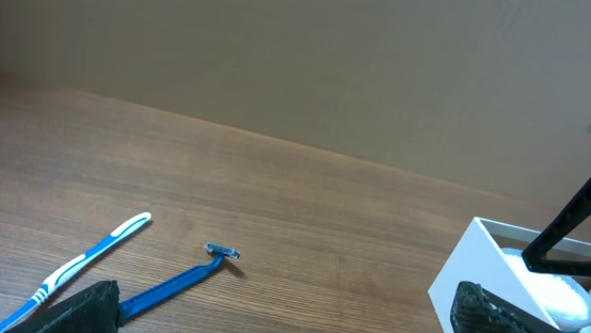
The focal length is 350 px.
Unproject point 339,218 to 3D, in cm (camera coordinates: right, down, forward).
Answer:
(5.8, 6.8, 45.5)

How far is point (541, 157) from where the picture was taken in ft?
2.06

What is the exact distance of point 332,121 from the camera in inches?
24.17

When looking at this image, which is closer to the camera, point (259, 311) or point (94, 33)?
point (259, 311)

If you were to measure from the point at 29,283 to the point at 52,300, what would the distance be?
0.091 feet

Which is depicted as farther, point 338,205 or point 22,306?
point 338,205

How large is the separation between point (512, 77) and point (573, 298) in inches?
15.50

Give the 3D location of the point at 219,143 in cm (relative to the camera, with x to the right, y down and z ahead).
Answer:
(-12.3, -3.7, 55.8)

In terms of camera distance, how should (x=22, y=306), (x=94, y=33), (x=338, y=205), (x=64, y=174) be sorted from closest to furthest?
1. (x=22, y=306)
2. (x=64, y=174)
3. (x=338, y=205)
4. (x=94, y=33)

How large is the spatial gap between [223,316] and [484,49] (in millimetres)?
540

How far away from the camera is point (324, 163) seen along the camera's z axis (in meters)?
0.59

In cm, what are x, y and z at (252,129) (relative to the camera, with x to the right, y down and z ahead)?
(-7.8, -6.6, 62.7)

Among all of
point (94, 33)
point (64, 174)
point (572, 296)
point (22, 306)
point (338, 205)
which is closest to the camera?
point (22, 306)

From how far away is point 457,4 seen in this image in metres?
0.52

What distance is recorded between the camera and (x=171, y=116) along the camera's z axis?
598mm

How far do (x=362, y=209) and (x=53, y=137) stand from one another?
430mm

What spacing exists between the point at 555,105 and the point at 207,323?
0.64 meters

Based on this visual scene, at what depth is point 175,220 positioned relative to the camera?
0.37m

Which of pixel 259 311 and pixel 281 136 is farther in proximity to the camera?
pixel 281 136

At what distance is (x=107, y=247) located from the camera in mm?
306

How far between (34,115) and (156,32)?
0.719 feet

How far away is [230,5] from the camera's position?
0.53 m

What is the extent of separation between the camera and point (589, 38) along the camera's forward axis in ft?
1.76
